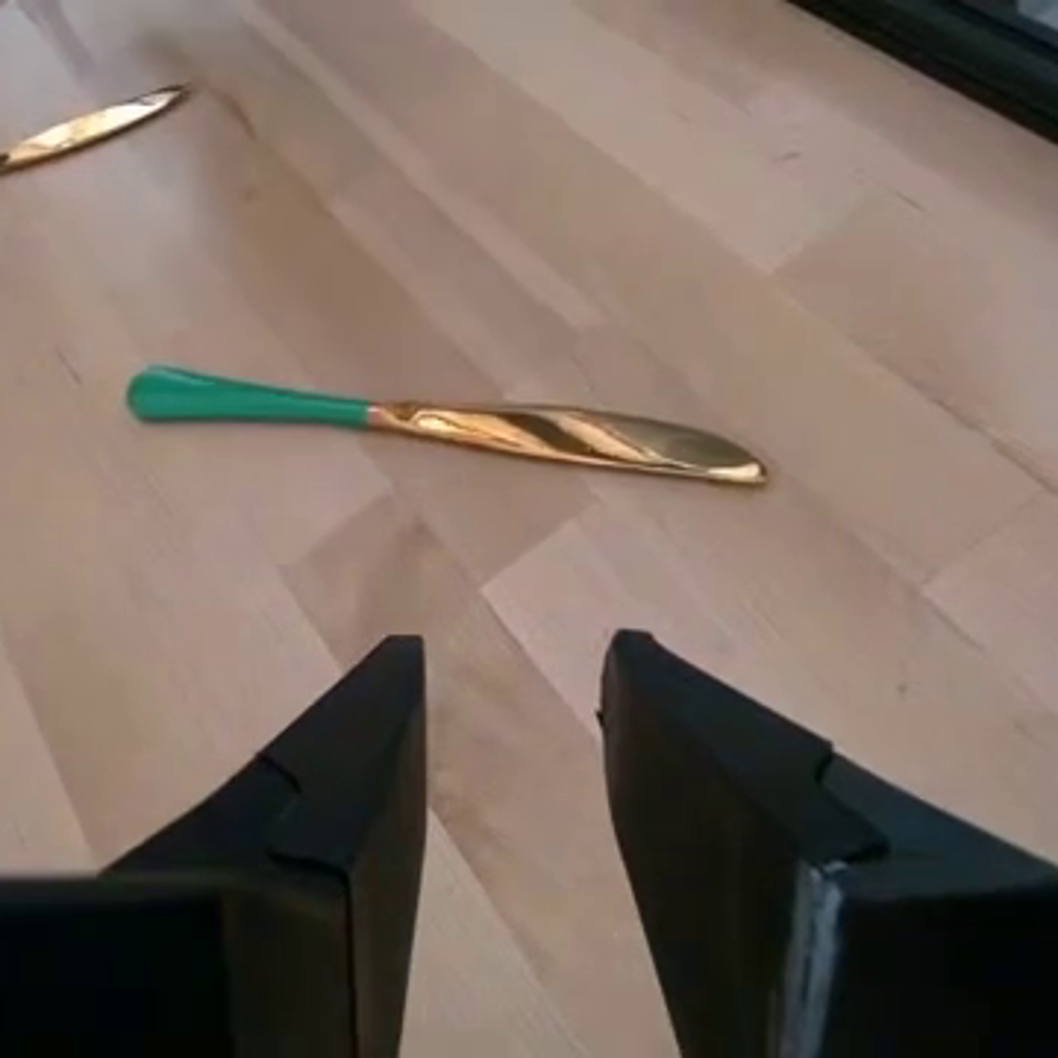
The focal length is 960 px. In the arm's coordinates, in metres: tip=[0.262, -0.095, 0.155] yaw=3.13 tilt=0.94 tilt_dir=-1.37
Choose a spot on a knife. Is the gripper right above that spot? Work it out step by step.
Knife: pixel (456, 421)
Going straight down, the gripper lands at: (645, 921)
Offset right in the picture ≈ -0.042 m
Offset up in the picture ≈ 0.156 m
Picture right, in the arm's axes = (cos(yaw), sin(yaw)) = (cos(3.13), sin(3.13)) = (-1.000, 0.012)
Picture up, in the arm's axes = (-sin(yaw), cos(yaw)) = (-0.012, -1.000)
Move = offset right × picture right + offset up × picture up = -0.042 × (-1.000, 0.012) + 0.156 × (-0.012, -1.000) = (0.040, -0.157) m
Goal = tip + move = (0.262, -0.095) + (0.040, -0.157) = (0.302, -0.252) m
Length of the move = √(0.040² + (-0.157)²) = 0.162 m
Lined up (within 0.02 m)? 0.162 ≥ 0.02, so no
